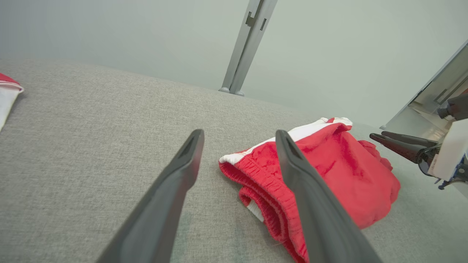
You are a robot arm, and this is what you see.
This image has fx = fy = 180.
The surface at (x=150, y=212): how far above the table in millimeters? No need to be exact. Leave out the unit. 94
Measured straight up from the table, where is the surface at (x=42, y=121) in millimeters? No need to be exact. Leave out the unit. 0
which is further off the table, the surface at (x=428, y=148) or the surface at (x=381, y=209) surface at (x=428, y=148)
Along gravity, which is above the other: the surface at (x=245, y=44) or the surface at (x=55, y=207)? surface at (x=245, y=44)
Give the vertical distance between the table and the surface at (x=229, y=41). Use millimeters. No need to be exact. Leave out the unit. 28
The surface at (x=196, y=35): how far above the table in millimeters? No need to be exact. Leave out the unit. 15
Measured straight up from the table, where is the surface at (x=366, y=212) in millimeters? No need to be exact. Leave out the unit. 22
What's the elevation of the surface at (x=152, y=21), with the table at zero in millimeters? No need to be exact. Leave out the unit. 20
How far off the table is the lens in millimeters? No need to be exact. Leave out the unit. 158
